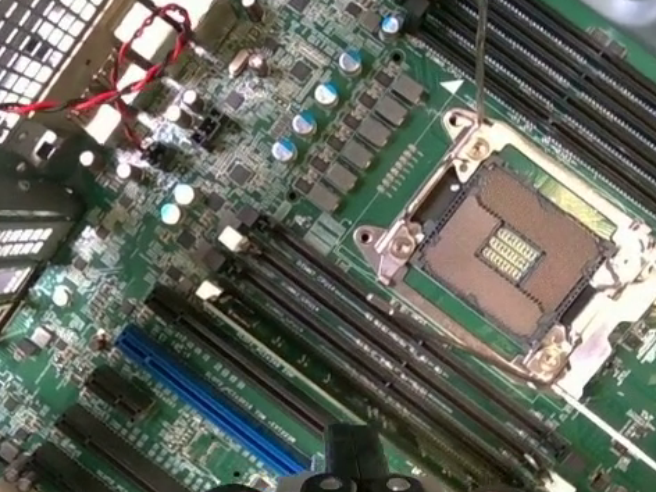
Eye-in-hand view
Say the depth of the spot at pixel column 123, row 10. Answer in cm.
Roughly 18.3 centimetres.
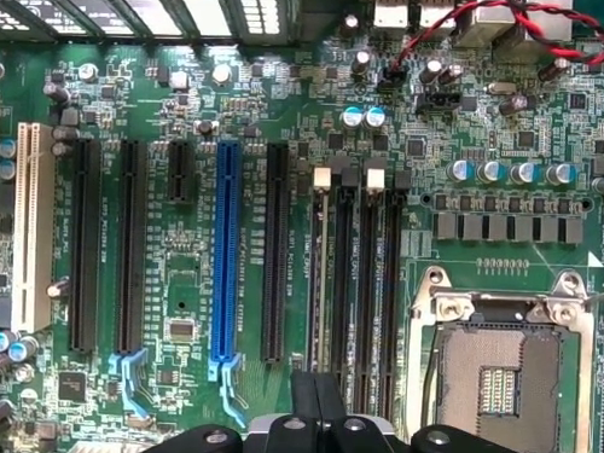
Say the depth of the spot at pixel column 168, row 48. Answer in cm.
Roughly 20.0 centimetres.
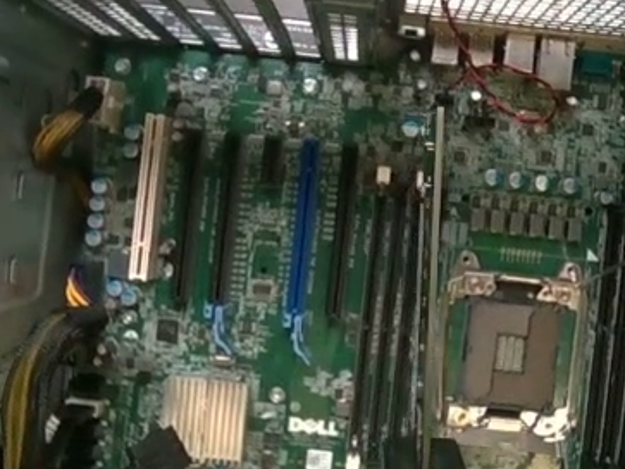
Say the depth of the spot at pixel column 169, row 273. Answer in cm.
Roughly 36.9 centimetres.
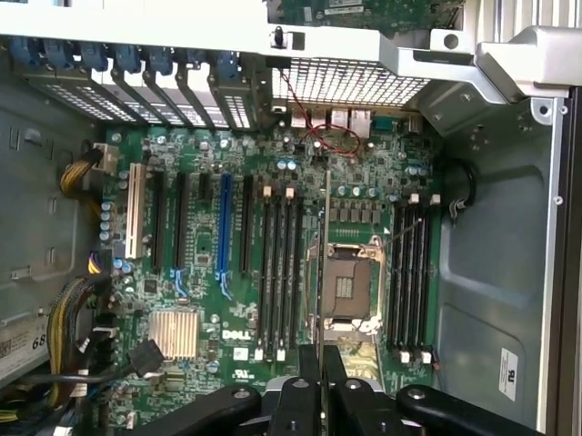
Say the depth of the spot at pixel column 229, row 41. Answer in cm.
Roughly 18.7 centimetres.
